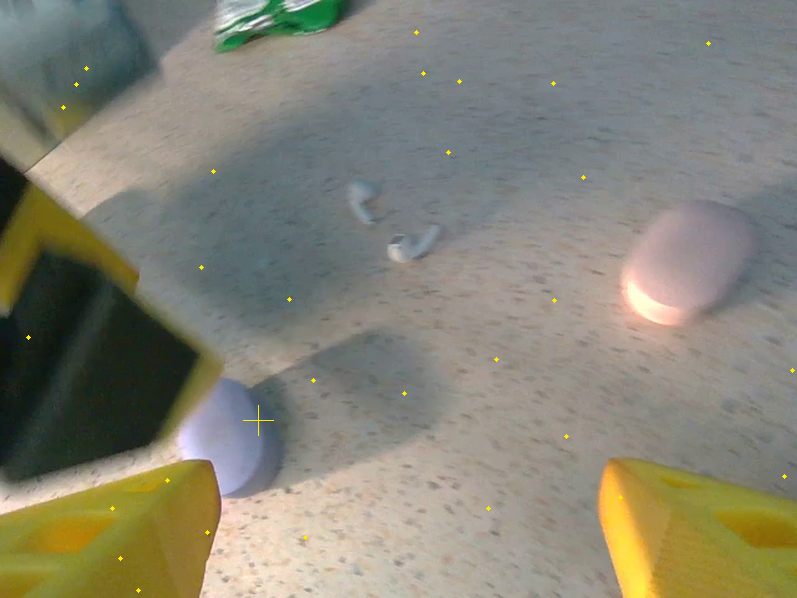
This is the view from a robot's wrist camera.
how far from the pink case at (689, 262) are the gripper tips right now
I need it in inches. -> 7.0
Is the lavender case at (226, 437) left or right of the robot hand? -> left
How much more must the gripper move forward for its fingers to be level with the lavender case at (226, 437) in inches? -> 4.1
